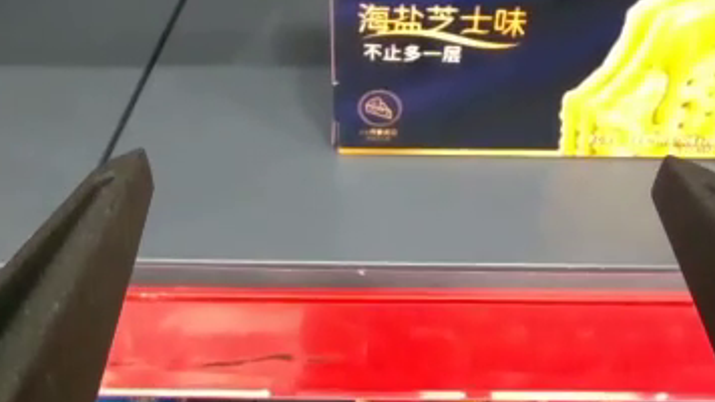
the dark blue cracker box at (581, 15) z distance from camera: 9.1 in
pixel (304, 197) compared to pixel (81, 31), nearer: pixel (304, 197)
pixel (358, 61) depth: 9.8 in
